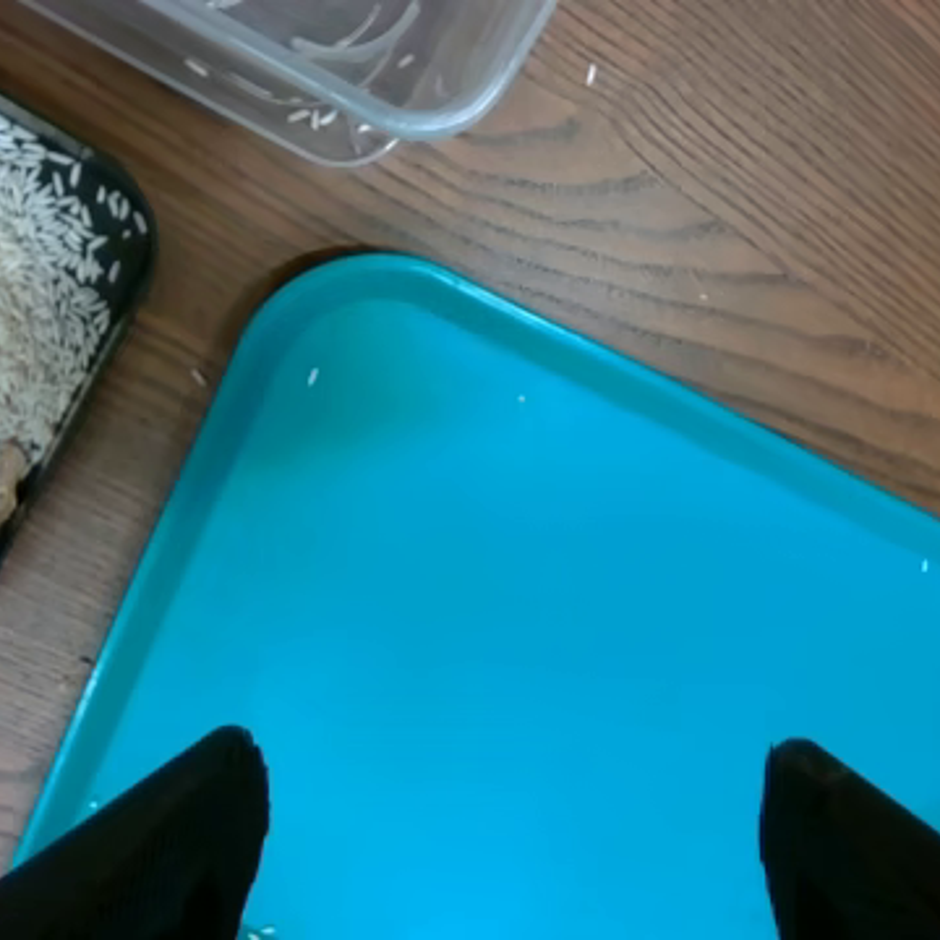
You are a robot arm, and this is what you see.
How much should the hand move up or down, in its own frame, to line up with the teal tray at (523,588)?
Down 4.0 inches

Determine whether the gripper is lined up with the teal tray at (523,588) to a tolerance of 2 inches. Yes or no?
No

